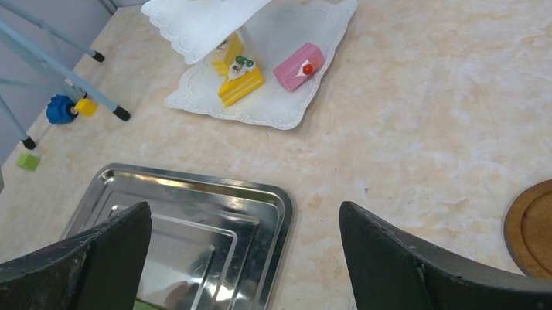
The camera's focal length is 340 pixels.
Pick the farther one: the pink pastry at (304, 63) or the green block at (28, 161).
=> the green block
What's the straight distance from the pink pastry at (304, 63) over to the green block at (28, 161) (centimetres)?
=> 55.4 cm
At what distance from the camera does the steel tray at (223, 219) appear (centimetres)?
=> 41.7 cm
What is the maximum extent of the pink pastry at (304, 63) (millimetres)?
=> 69 mm
